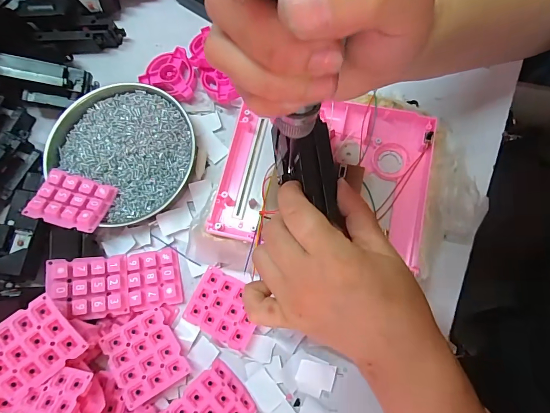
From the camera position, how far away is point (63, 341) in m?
0.244

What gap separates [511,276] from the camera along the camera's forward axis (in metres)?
0.291

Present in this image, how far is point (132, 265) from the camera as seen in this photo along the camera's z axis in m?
0.296

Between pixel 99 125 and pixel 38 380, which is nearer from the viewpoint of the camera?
pixel 38 380

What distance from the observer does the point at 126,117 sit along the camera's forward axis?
329 mm

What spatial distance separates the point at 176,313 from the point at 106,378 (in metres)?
0.069

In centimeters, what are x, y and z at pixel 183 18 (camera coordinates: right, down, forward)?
(-10.0, -20.5, 37.5)

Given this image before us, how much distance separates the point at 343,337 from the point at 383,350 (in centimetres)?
2.4

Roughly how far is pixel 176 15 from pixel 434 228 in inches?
13.49

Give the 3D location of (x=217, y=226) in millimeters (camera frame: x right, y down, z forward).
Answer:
(-46, 16, 273)

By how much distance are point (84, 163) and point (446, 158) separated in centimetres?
32.0

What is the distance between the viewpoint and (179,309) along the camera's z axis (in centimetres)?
29.7

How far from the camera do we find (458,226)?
28.1cm

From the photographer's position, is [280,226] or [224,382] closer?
[280,226]

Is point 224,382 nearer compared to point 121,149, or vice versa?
point 224,382

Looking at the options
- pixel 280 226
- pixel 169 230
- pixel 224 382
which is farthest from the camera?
pixel 169 230

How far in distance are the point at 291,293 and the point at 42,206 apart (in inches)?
8.73

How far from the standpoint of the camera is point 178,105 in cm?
32.3

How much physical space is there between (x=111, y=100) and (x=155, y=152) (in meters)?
0.071

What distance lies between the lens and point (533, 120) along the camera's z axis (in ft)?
2.816

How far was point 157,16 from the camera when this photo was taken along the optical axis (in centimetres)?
37.5

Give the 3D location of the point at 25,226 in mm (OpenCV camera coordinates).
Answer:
(-208, 17, 285)

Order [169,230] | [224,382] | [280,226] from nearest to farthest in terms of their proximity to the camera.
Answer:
1. [280,226]
2. [224,382]
3. [169,230]
